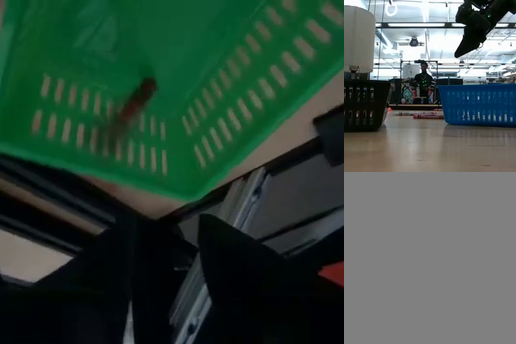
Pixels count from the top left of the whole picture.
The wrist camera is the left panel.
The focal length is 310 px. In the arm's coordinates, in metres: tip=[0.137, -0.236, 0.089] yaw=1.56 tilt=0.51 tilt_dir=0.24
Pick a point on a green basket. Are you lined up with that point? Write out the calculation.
Green basket: pixel (181, 48)
Where the gripper would land: (134, 80)
Gap right in the image ≈ 0.025 m
Gap up in the image ≈ 0.017 m
Image right, in the arm's axes = (cos(yaw), sin(yaw)) = (cos(1.56), sin(1.56)) = (0.011, 1.000)
Image up, in the arm's axes = (-sin(yaw), cos(yaw)) = (-1.000, 0.011)
Move = gap right · image right + gap up · image up = 0.025 · (0.011, 1.000) + 0.017 · (-1.000, 0.011) = (-0.017, 0.025) m
Goal = tip + move = (0.137, -0.236) + (-0.017, 0.025) = (0.120, -0.211) m
Length of the move = √((-0.017)² + 0.025²) = 0.030 m
Lined up (within 0.02 m)? 0.030 ≥ 0.02, so no
